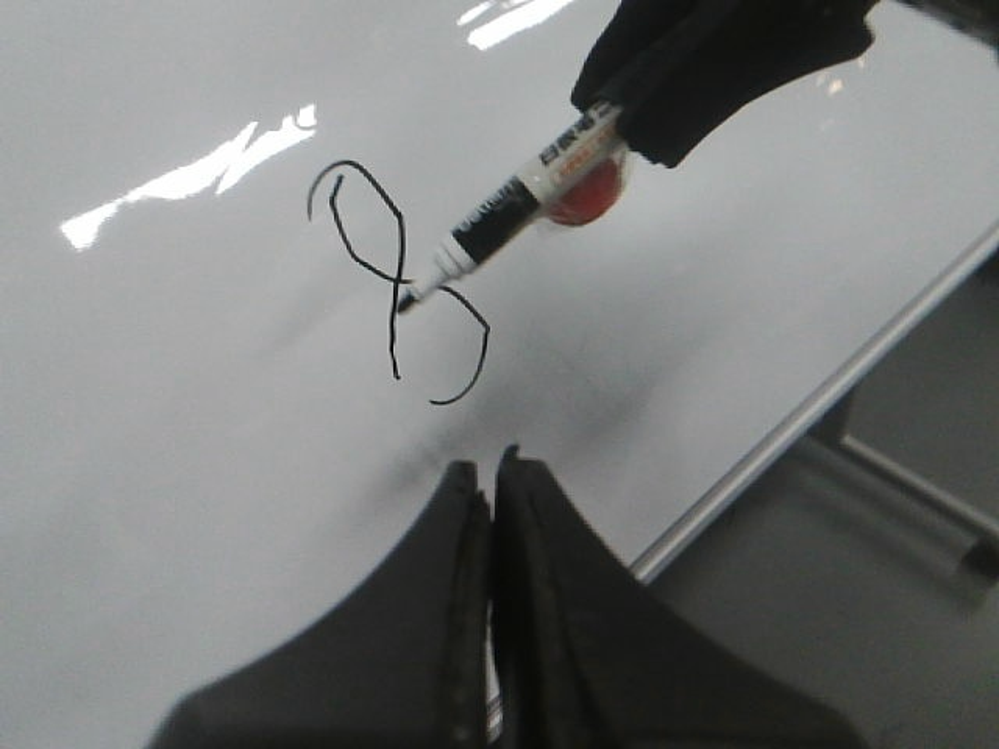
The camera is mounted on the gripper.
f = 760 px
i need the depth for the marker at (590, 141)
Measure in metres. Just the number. 0.23
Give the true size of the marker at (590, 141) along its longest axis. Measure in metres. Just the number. 0.10
